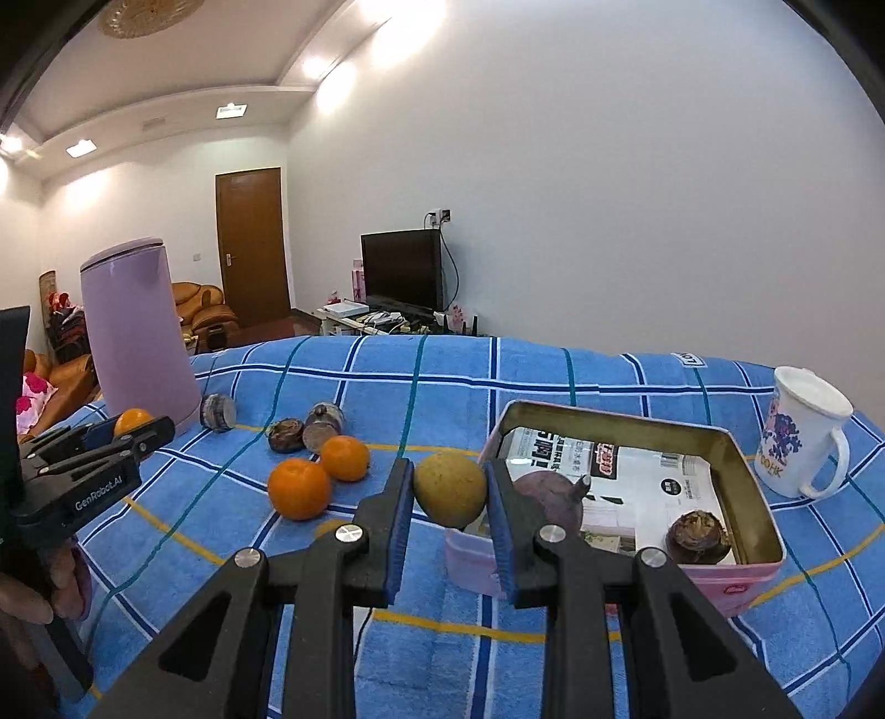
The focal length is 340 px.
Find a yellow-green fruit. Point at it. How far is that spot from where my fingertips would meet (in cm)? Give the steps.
Where the fingertips would meet: pixel (448, 474), depth ≈ 12.9 cm
Yellow-green fruit: pixel (450, 489), depth ≈ 10.7 cm
Forward = object depth - fingertip depth = 10.7 - 12.9 = -2.2 cm
Right of the fingertips ≈ 0.0 cm
Down from the fingertips ≈ -0.1 cm
Straight-line distance = √(forward² + right² + down²) = √((-2.2)² + 0.0² + (-0.1)²) = 2.2 cm
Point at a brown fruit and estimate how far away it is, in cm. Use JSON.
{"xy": [698, 536], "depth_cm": 14.8}
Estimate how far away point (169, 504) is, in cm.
20.3
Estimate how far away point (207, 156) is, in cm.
276.3
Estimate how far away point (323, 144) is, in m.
2.59
